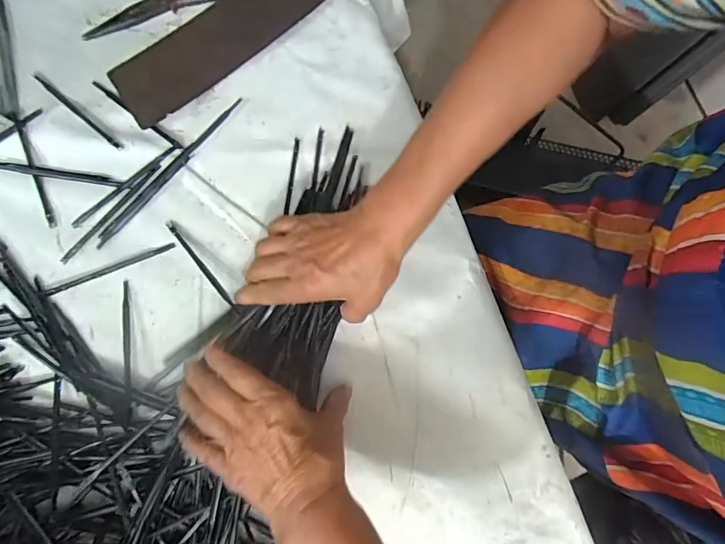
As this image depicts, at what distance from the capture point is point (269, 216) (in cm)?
46.4

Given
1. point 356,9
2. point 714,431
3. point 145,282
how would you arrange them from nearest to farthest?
point 714,431 < point 145,282 < point 356,9

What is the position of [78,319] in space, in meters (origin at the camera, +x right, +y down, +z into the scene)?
(-0.278, 0.047, 0.440)

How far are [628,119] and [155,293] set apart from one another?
1093mm

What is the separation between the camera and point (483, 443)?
0.400 m

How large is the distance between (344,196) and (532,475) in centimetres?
31.2

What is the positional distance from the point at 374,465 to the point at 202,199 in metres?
0.312

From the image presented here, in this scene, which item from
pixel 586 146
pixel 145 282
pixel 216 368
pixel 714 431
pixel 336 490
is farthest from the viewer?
pixel 586 146

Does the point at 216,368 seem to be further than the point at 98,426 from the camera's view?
No

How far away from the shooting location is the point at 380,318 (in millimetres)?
434

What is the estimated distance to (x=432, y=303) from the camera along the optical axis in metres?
0.437

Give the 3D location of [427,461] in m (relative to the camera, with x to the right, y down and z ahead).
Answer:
(0.058, 0.168, 0.399)

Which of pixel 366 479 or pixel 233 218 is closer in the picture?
pixel 366 479

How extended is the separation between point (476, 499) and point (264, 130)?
16.38 inches

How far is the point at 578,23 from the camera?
0.296 meters

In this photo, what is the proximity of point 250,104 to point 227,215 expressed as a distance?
129 millimetres

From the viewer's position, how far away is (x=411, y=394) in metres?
0.418

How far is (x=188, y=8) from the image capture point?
52.2 centimetres

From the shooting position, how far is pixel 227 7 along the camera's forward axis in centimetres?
51.7

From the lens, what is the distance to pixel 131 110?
48.9cm

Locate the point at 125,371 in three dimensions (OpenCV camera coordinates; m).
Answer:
(-0.226, 0.094, 0.427)

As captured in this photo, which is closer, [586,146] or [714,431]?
[714,431]

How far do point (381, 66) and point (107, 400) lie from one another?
43.9 cm
